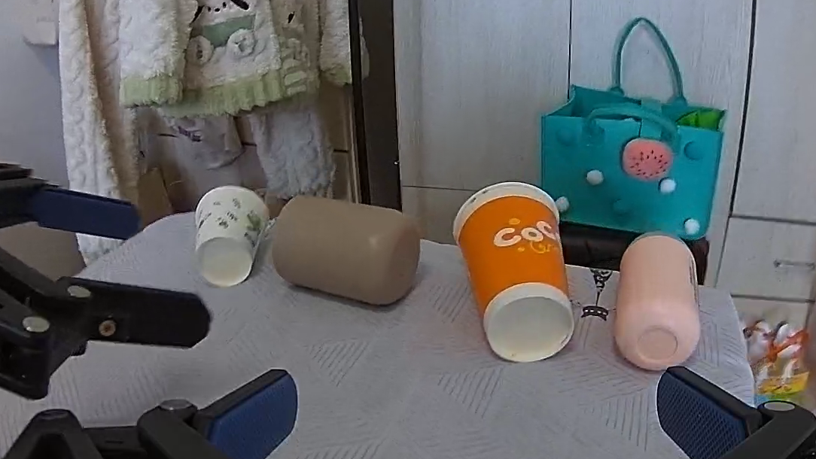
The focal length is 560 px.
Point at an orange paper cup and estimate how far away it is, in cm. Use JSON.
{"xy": [507, 229], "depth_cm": 41.1}
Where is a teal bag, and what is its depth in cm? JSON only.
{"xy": [620, 162], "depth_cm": 87.6}
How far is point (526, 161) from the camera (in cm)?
112.1
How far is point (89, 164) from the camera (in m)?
0.887
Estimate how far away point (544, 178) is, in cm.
94.0
